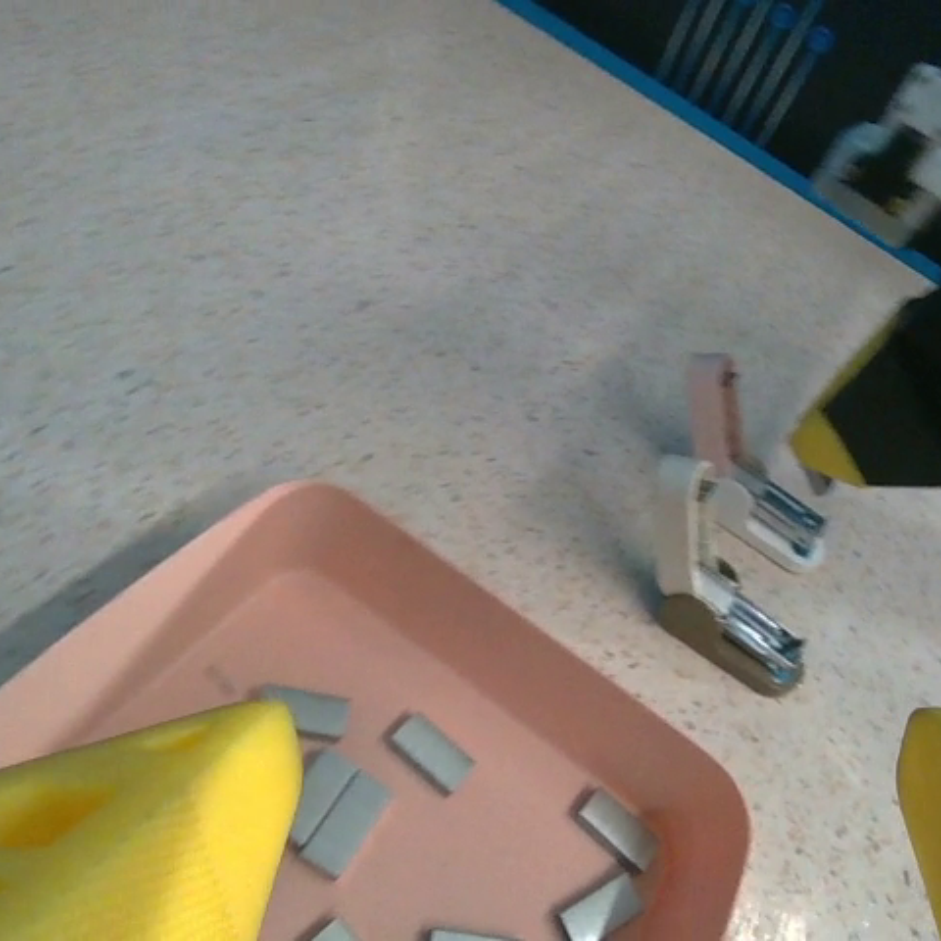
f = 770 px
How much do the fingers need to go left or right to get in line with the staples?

Close to 0.052 metres to the left.

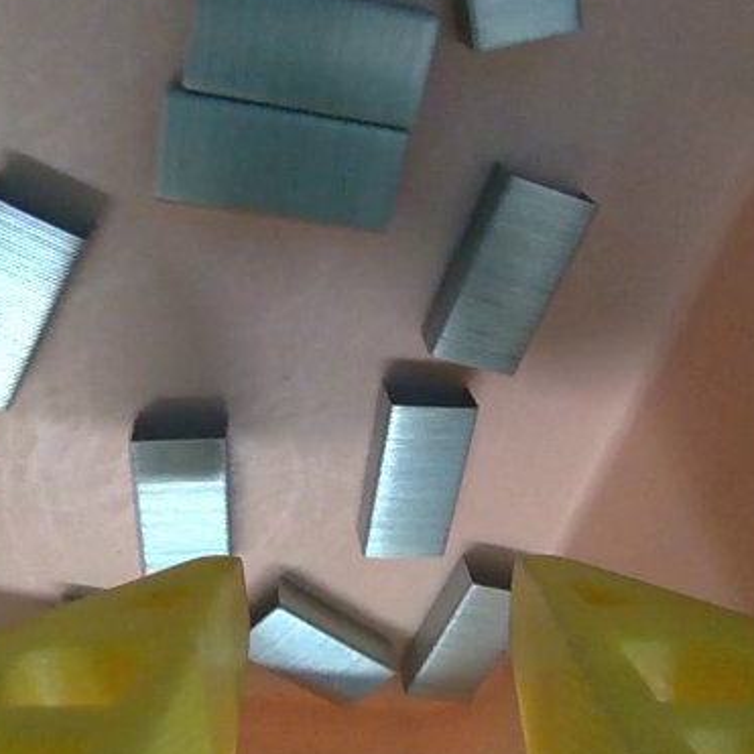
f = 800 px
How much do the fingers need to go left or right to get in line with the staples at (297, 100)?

Close to 0.009 metres to the left.

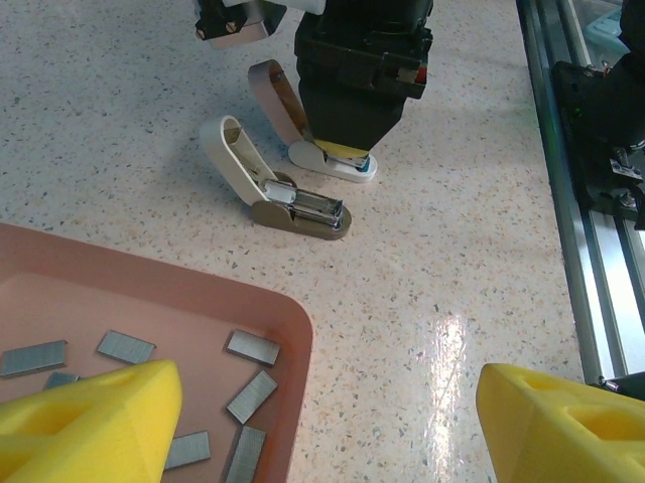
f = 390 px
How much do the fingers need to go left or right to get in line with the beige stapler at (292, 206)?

Close to 0.023 metres to the left.

